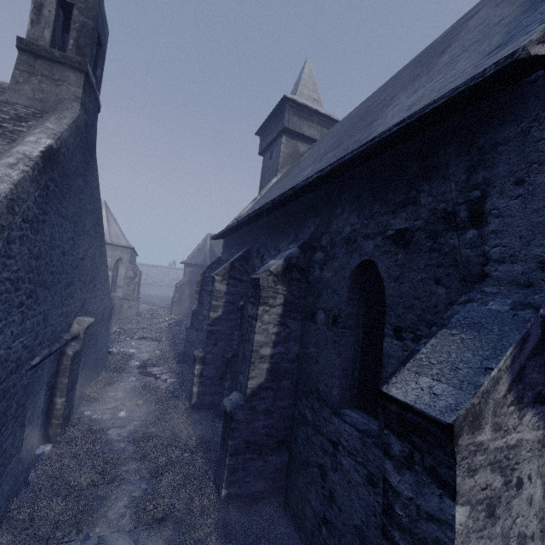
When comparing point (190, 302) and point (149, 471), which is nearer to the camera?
point (149, 471)

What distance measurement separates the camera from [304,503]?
207 inches

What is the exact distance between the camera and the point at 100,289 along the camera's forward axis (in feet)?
34.6

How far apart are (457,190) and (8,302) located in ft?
20.1

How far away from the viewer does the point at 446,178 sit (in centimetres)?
344

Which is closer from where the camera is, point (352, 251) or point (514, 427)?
point (514, 427)

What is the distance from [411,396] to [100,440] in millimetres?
8845

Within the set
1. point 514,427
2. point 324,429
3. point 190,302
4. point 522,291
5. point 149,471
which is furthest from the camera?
point 190,302

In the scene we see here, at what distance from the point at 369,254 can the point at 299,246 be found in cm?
203

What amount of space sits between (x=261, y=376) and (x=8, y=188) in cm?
521

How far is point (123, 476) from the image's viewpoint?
6172 millimetres

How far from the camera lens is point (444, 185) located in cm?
346

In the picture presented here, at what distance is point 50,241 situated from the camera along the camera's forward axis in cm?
533

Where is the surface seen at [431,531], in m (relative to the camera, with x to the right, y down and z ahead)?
(1.14, 1.86, 1.96)

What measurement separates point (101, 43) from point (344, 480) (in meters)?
12.0

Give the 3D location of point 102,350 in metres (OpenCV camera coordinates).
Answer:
(-7.63, 3.50, 12.23)

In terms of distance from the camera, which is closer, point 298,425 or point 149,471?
point 298,425

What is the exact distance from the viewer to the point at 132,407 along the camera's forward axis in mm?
9836

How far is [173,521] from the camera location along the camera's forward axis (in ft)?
17.1

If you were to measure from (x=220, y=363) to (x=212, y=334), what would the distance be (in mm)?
1091

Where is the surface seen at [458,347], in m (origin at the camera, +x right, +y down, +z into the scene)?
(1.61, 0.65, 2.35)

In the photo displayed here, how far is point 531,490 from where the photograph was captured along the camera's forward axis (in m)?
2.19

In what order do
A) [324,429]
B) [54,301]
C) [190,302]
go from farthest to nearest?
[190,302], [54,301], [324,429]
